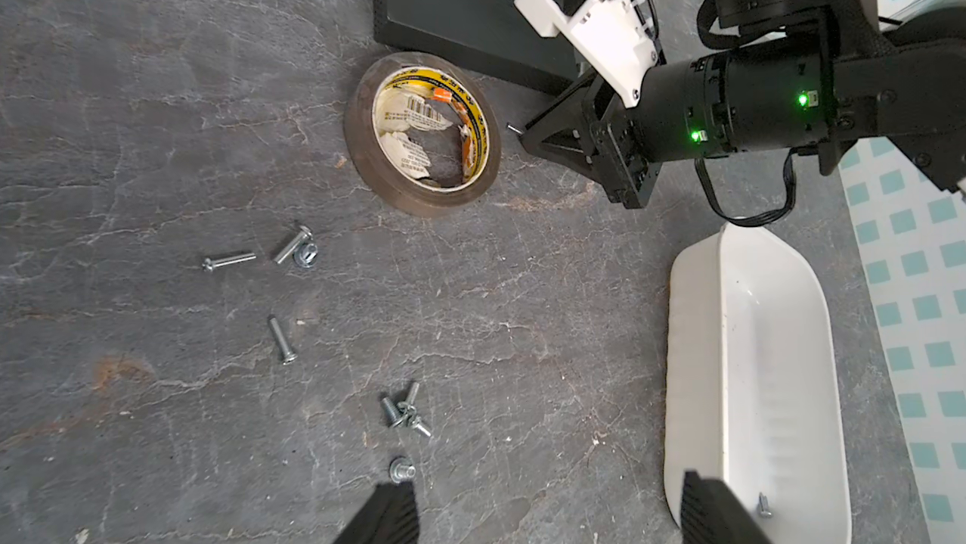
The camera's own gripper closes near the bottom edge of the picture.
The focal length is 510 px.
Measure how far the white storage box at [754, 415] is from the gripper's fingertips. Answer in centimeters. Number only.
42.7
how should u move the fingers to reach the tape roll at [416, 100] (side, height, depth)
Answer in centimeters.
left 8.1 / up 0.8 / forward 27.1
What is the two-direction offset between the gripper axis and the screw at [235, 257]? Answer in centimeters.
left 15.2 / down 3.8
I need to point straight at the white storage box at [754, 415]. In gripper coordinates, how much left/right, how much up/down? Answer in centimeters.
right 19.4 / down 26.2
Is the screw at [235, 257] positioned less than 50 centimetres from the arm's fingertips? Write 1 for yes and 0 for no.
1
